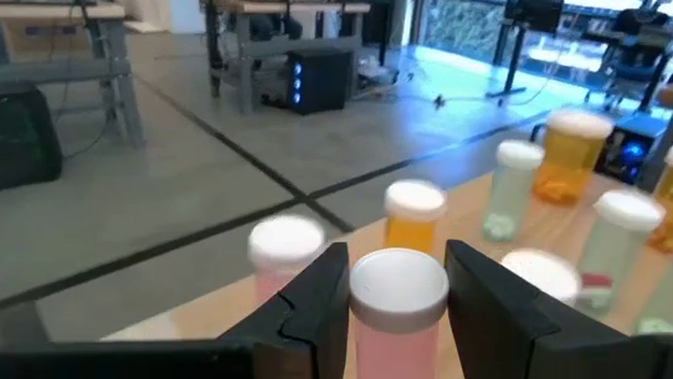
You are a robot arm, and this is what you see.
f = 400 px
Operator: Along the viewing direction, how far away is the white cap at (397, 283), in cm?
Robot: Roughly 10.2 centimetres from the viewpoint.
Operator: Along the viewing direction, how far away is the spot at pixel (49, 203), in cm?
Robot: Roughly 199.4 centimetres from the viewpoint.
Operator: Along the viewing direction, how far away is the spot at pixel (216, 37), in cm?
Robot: Roughly 325.5 centimetres from the viewpoint.
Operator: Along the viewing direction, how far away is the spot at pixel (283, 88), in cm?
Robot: Roughly 331.3 centimetres from the viewpoint.
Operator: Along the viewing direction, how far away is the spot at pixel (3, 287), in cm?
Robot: Roughly 150.9 centimetres from the viewpoint.
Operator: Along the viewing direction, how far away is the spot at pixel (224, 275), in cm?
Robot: Roughly 160.5 centimetres from the viewpoint.
